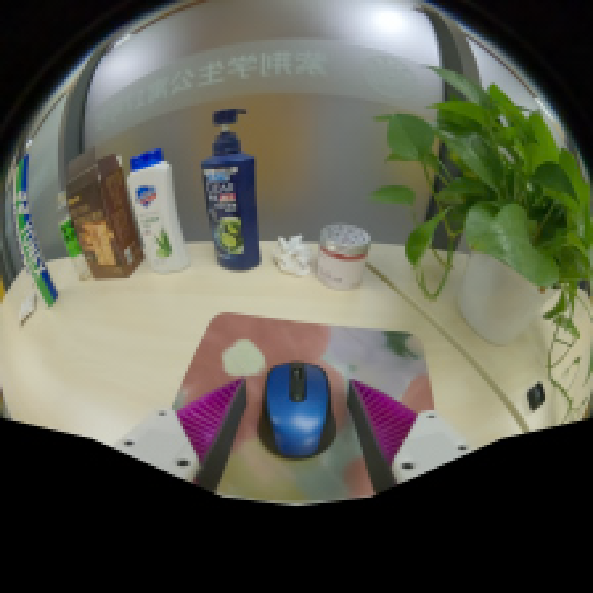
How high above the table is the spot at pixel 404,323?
Roughly 0.0 centimetres

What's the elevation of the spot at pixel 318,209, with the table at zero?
Roughly 3.0 centimetres

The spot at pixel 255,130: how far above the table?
Roughly 20.5 centimetres

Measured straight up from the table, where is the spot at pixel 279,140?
Roughly 18.3 centimetres

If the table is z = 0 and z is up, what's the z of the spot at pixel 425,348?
Roughly 0.0 centimetres

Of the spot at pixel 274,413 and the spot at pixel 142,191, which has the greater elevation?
The spot at pixel 142,191

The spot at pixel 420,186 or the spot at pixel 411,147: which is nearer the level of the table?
The spot at pixel 420,186

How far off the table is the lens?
Roughly 20.7 centimetres

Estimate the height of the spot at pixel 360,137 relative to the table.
Roughly 20.0 centimetres

